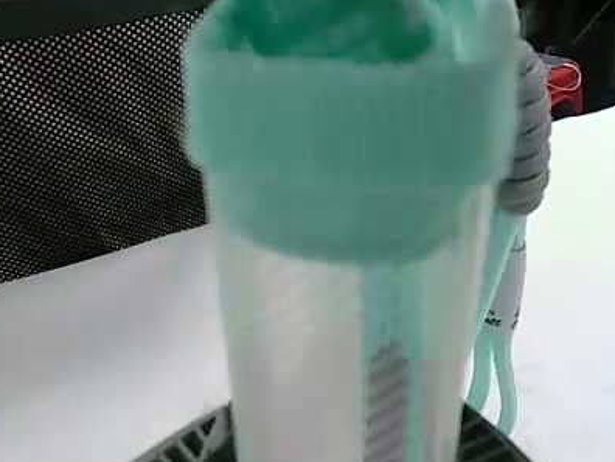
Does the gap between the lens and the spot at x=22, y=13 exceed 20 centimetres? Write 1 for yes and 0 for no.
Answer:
1
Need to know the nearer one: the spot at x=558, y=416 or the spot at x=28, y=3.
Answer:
the spot at x=558, y=416
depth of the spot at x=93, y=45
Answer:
39.5 centimetres
